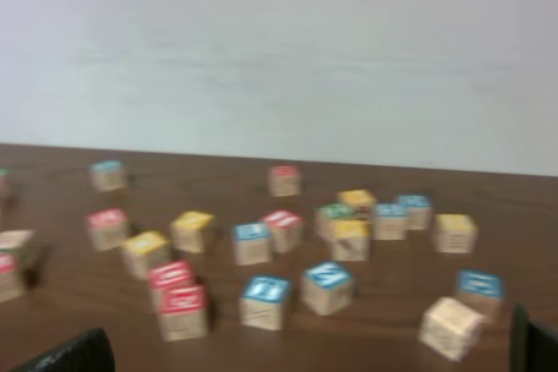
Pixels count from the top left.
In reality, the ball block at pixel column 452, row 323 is 0.039 metres wide.
